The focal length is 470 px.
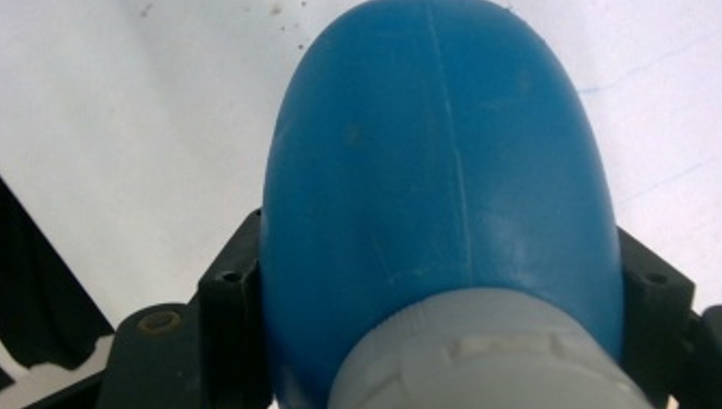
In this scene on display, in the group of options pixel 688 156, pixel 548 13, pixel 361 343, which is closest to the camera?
pixel 361 343

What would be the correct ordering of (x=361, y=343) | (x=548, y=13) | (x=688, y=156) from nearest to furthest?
(x=361, y=343) < (x=548, y=13) < (x=688, y=156)

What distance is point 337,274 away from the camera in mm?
70

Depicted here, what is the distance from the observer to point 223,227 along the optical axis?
0.28 m

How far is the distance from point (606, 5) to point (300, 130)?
24.5 centimetres

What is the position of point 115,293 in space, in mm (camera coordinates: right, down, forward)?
(-152, 56, 294)

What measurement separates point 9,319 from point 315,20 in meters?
0.35

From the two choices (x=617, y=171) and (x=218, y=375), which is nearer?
(x=218, y=375)

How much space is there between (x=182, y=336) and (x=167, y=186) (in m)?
0.23

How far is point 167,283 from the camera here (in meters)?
0.29

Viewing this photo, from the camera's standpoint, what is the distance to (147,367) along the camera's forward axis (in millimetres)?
64

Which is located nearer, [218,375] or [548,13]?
[218,375]

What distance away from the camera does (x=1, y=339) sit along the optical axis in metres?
0.39

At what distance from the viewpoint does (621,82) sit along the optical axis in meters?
0.26

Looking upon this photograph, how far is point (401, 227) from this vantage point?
2.69 inches

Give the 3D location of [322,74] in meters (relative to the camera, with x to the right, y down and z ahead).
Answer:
(-0.006, -0.022, 0.078)

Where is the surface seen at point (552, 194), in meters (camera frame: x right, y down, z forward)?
(0.030, -0.001, 0.072)

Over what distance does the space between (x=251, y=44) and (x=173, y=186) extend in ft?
0.31

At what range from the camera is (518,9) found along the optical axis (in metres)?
0.25

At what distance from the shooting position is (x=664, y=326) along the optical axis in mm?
74

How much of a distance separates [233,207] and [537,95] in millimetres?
230

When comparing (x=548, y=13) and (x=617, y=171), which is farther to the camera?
(x=617, y=171)
